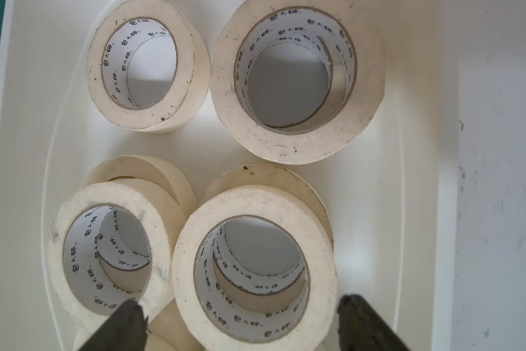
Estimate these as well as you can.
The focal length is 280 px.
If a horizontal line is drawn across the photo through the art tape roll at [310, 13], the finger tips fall below it.
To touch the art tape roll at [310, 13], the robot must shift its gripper 5.2 centimeters right, 8.3 centimeters up and 15.5 centimeters forward.
